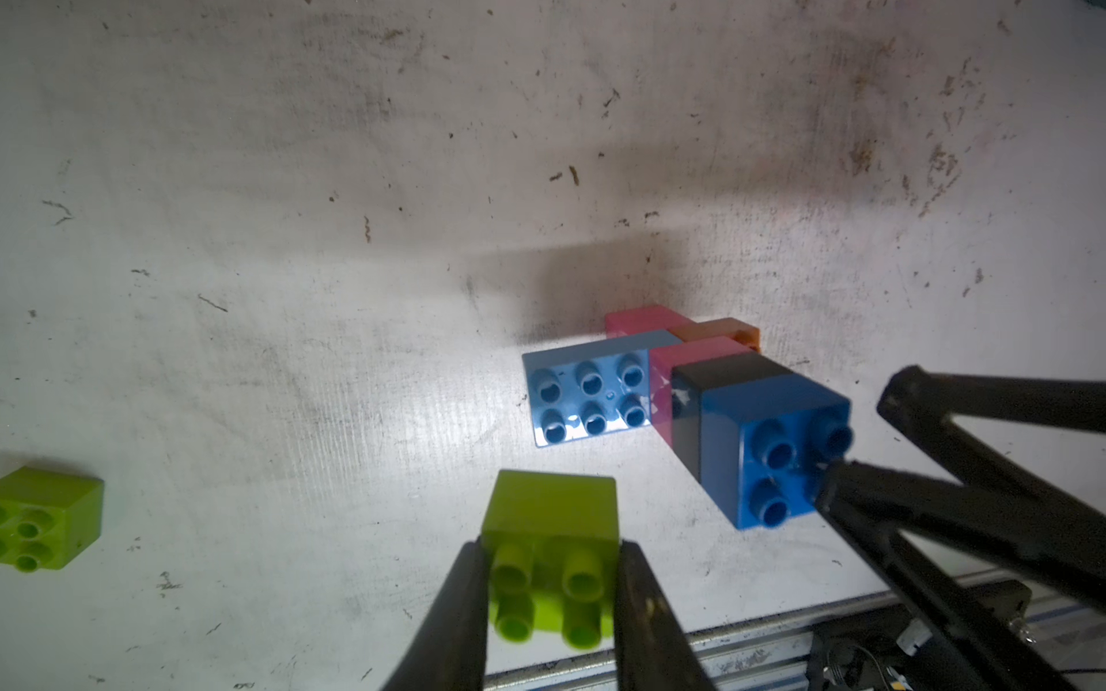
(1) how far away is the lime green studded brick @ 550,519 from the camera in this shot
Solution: roughly 9.0 centimetres
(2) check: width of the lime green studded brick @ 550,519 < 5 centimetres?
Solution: yes
